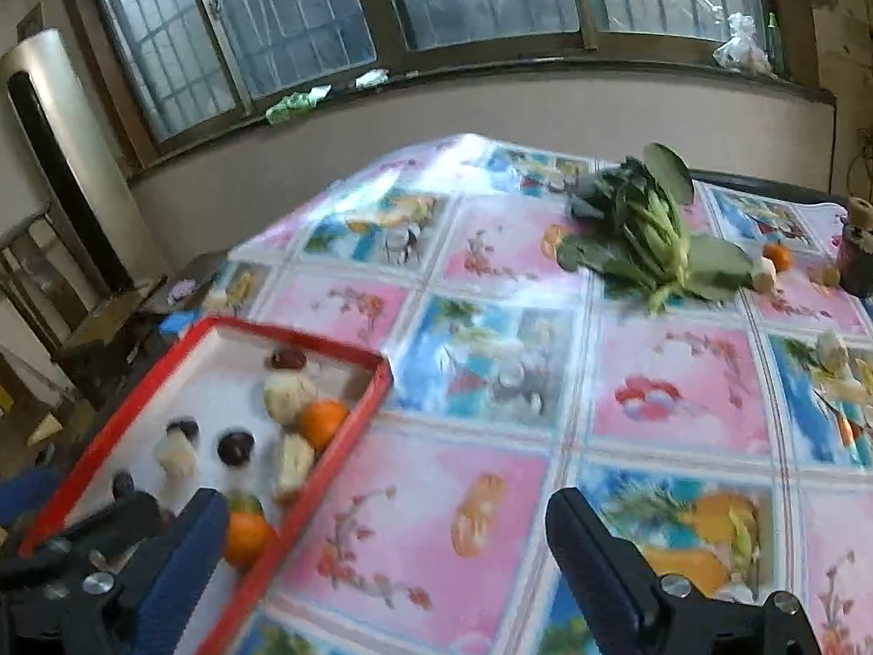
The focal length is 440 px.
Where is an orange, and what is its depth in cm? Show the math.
Position in the image: (320, 419)
Opposite edges: (307, 440), (334, 400)
Size in pixels = sqrt((334 - 307)^2 + (440 - 400)^2) = 48 px
True size ≈ 2.9 cm
Distance = focal length * true size / size in pixels = 440 * 2.9 / 48 = 26.6 cm
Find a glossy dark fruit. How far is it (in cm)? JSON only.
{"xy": [237, 446], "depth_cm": 26.9}
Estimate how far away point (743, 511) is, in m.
0.166
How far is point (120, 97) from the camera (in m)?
1.353
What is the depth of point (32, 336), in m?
1.460
